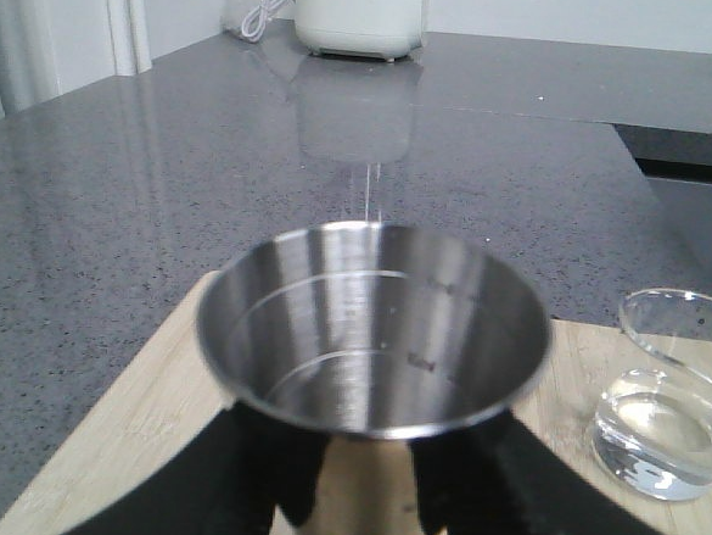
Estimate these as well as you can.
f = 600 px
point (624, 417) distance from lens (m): 0.233
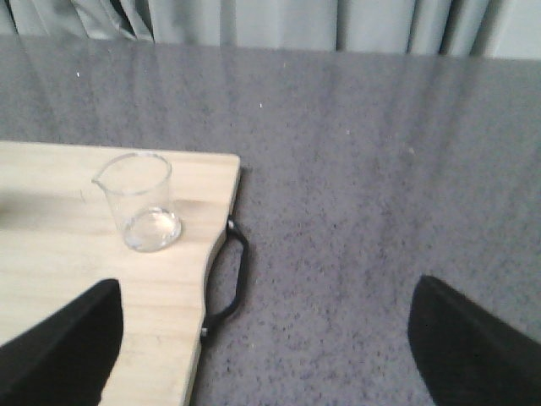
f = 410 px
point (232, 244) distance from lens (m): 0.335
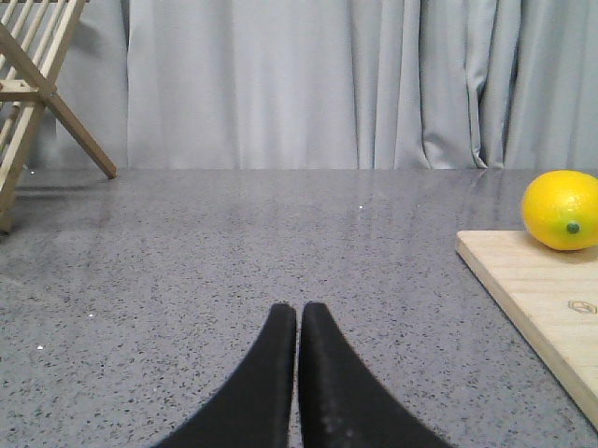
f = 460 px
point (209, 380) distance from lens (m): 0.264
